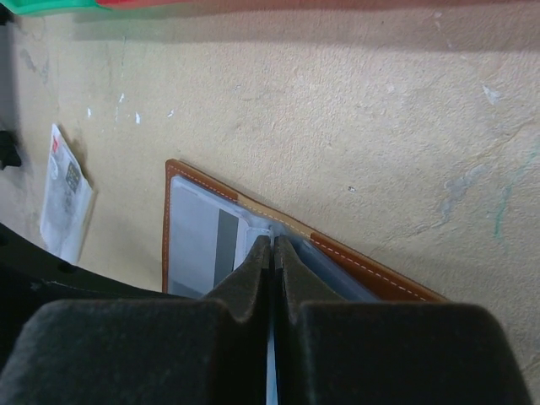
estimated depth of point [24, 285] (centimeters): 15.7
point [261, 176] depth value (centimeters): 15.4
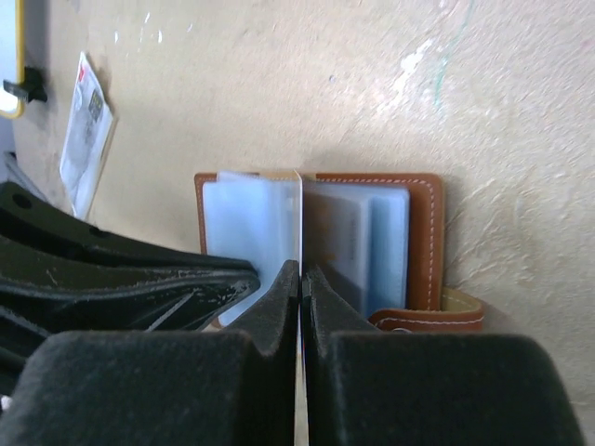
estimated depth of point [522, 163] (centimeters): 11.4
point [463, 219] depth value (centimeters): 12.9
